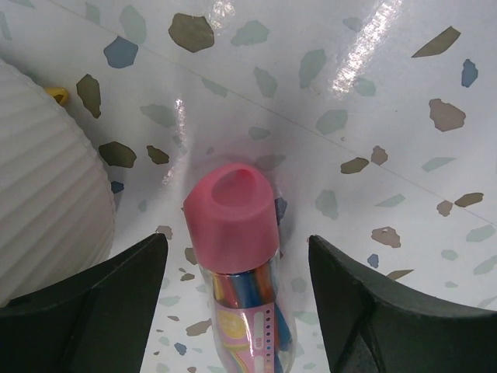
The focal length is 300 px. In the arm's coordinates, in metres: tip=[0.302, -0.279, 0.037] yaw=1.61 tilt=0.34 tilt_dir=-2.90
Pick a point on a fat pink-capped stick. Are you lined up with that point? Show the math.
Fat pink-capped stick: pixel (233, 217)
Spot straight below the gripper: (236, 238)
Gap right in the picture ≈ 0.001 m
Gap up in the picture ≈ 0.022 m
Picture right, in the arm's axes = (cos(yaw), sin(yaw)) = (cos(1.61), sin(1.61)) = (-0.039, 0.999)
Picture up, in the arm's axes = (-sin(yaw), cos(yaw)) = (-0.999, -0.039)
Move = gap right × picture right + gap up × picture up = 0.001 × (-0.039, 0.999) + 0.022 × (-0.999, -0.039) = (-0.022, 0.000) m
Target = tip + move = (0.302, -0.279) + (-0.022, 0.000) = (0.280, -0.279) m
Distance to move = √((-0.022)² + 0.000²) = 0.022 m
Lined up (within 0.02 m)? 0.022 ≥ 0.02, so no
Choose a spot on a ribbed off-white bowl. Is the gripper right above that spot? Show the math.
Ribbed off-white bowl: pixel (46, 179)
Spot straight below the gripper: (236, 238)
Gap right in the picture ≈ -0.060 m
Gap up in the picture ≈ 0.046 m
Picture right, in the arm's axes = (cos(yaw), sin(yaw)) = (cos(1.61), sin(1.61)) = (-0.039, 0.999)
Picture up, in the arm's axes = (-sin(yaw), cos(yaw)) = (-0.999, -0.039)
Move = gap right × picture right + gap up × picture up = -0.060 × (-0.039, 0.999) + 0.046 × (-0.999, -0.039) = (-0.044, -0.062) m
Target = tip + move = (0.302, -0.279) + (-0.044, -0.062) = (0.258, -0.341) m
Distance to move = √((-0.044)² + (-0.062)²) = 0.076 m
Lined up (within 0.02 m)? 0.076 ≥ 0.02, so no
